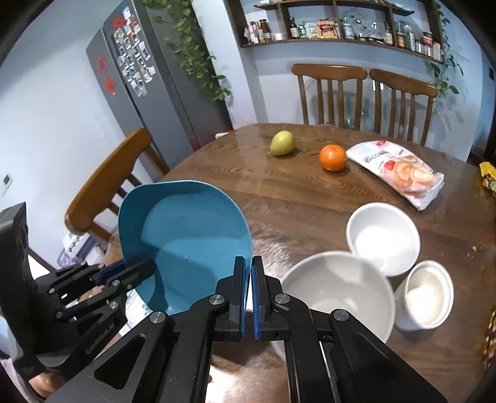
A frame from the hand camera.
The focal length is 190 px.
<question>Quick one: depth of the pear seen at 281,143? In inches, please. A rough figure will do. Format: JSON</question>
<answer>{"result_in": 16}</answer>
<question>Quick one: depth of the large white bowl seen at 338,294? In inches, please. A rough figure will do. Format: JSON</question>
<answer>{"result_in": 8}</answer>
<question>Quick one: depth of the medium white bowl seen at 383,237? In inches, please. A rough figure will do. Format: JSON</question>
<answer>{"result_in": 9}</answer>
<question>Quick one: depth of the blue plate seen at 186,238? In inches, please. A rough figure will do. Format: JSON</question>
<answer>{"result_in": 6}</answer>
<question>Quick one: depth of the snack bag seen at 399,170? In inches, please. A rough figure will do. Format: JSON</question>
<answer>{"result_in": 11}</answer>
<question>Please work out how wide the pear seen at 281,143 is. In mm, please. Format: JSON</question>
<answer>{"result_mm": 57}</answer>
